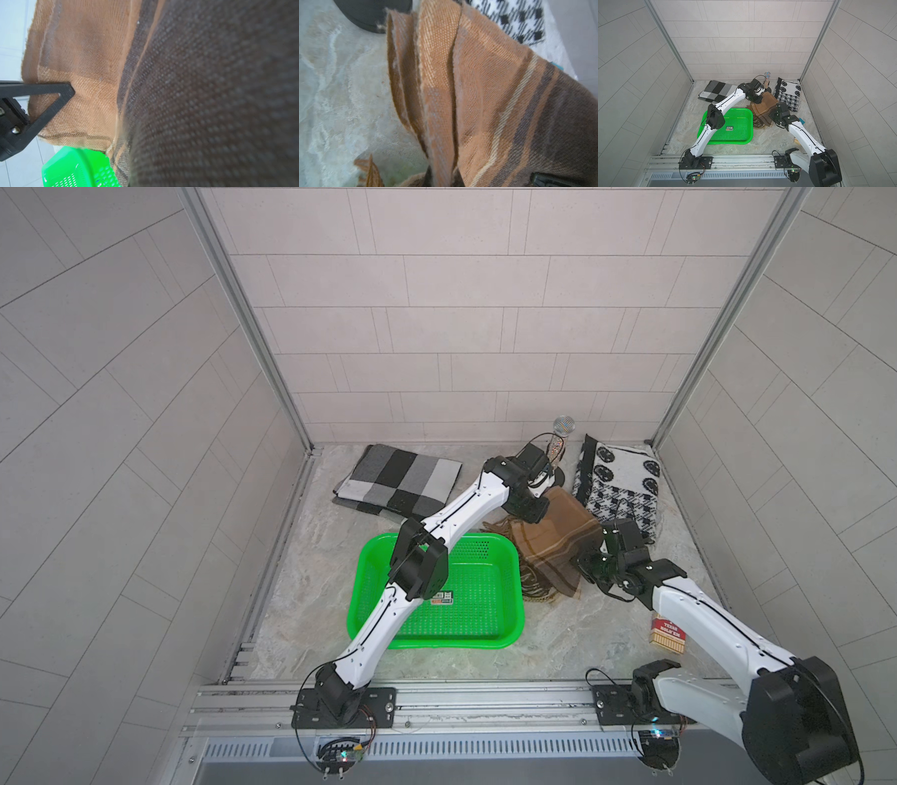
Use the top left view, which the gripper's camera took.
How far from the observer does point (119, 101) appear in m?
0.11

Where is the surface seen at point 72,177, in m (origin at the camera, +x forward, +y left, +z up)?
(0.393, 0.272, -0.273)

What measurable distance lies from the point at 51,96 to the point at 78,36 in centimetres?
7.9

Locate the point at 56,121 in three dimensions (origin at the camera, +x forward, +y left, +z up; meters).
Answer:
(0.156, 0.129, -0.036)

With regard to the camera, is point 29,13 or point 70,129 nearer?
point 70,129

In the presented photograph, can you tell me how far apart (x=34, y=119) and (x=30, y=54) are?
7.4 centimetres

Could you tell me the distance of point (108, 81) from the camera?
0.437 ft

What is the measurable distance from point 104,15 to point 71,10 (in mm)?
39

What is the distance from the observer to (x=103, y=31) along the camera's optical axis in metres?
0.12

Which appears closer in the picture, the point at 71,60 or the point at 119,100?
the point at 119,100

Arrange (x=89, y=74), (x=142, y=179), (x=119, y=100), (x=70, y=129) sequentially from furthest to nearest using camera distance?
(x=70, y=129)
(x=89, y=74)
(x=119, y=100)
(x=142, y=179)

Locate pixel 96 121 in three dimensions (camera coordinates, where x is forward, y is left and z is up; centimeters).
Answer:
(15.8, 7.5, -3.6)

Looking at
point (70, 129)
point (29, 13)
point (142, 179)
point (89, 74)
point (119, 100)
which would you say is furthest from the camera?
point (29, 13)

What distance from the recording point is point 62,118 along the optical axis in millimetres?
157

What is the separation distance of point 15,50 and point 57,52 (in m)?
0.56

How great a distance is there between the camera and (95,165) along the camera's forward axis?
201 millimetres

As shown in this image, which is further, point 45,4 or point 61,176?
point 61,176

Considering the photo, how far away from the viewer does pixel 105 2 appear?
4.12 inches

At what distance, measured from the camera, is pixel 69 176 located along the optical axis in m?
0.39

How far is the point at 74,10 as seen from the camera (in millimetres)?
118

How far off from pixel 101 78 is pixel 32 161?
2.668 ft

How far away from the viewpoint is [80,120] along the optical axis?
16.1 centimetres

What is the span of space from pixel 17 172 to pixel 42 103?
743 mm
